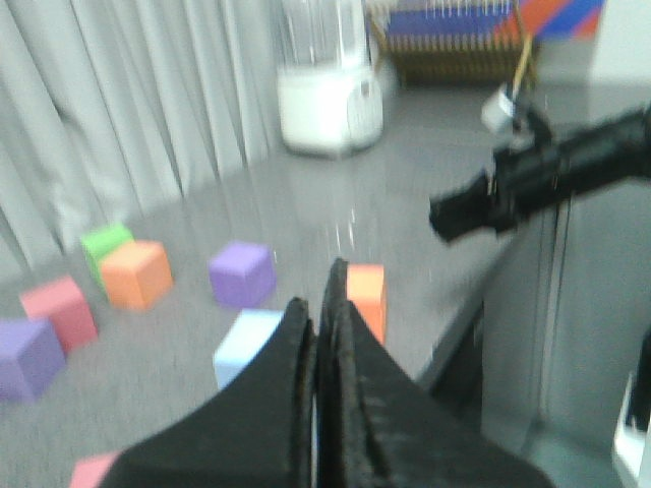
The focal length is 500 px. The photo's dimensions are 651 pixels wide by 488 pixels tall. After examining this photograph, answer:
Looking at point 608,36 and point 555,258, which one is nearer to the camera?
point 555,258

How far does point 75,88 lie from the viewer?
0.80 meters

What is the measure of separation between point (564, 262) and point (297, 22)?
2.635 ft

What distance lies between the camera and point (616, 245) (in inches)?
42.27

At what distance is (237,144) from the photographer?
112.5 cm

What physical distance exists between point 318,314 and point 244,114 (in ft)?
2.08

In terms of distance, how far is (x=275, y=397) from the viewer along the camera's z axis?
75 millimetres

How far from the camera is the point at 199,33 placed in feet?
3.16

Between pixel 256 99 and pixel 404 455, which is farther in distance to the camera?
pixel 256 99

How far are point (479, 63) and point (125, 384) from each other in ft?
4.29

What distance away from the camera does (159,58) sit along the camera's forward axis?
904 millimetres

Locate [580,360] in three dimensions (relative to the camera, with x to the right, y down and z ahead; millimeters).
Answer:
(625, 342, 1237)

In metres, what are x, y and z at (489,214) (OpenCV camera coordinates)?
(0.158, -0.007, 0.483)

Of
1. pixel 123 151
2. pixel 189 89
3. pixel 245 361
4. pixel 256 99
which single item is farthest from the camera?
pixel 256 99

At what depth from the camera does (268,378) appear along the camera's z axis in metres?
0.08

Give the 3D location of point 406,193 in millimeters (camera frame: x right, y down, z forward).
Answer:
(145, -50, 902)

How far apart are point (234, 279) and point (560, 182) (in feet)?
1.24

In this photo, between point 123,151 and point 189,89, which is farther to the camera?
point 189,89

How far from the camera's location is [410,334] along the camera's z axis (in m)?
0.56

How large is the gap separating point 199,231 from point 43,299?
297 millimetres

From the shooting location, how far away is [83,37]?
31.47 inches

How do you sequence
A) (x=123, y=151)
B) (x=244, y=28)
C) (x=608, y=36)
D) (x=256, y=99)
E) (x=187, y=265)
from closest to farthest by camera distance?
(x=187, y=265) < (x=123, y=151) < (x=244, y=28) < (x=256, y=99) < (x=608, y=36)

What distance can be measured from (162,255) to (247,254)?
0.435 feet
